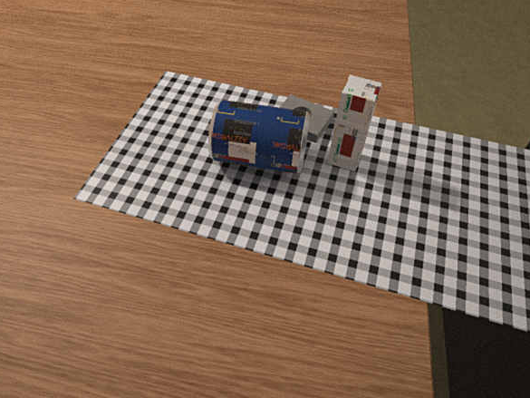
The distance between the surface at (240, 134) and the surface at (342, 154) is 5 inches.
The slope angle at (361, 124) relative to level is 90 deg.
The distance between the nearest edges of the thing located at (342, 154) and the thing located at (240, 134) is 1 inch.
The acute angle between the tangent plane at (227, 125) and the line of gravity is 57 deg.
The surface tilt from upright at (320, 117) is 90 deg.
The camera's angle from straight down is 37 deg.
